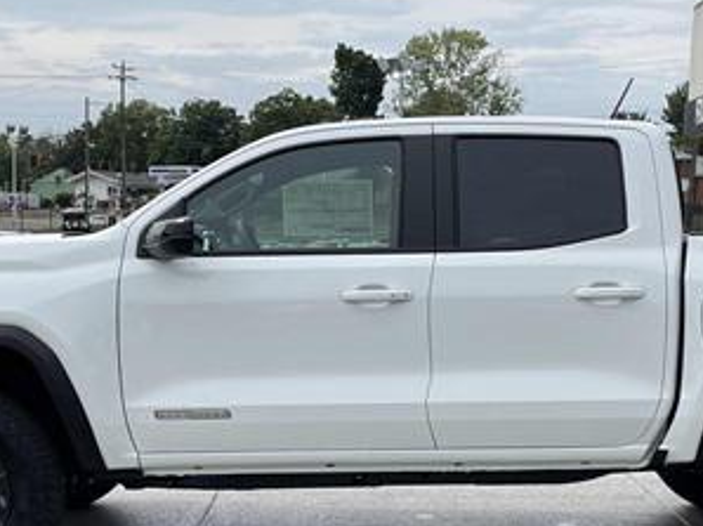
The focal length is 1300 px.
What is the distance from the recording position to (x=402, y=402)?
5279 mm

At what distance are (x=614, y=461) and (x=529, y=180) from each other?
4.04 feet

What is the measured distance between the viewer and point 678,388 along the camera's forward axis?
5.24m

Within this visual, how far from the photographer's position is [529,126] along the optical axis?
5615mm

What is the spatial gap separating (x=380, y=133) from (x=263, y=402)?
1248mm

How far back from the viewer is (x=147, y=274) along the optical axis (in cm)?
537

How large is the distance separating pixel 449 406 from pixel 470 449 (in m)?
0.22

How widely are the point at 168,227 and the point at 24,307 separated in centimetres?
68

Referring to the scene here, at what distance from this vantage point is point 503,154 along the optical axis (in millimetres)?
5573

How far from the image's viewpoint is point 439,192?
17.9 ft

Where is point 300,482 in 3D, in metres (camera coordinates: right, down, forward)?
(-0.22, 0.93, 5.49)

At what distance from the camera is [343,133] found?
5.56 metres

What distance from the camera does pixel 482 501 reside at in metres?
7.26

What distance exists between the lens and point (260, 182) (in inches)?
217

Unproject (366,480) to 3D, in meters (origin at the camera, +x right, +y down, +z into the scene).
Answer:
(0.06, 0.92, 5.50)

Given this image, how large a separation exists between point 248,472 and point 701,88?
18724 millimetres

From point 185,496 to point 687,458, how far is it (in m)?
3.28

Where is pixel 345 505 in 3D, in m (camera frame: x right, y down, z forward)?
(-0.03, 1.36, 7.22)
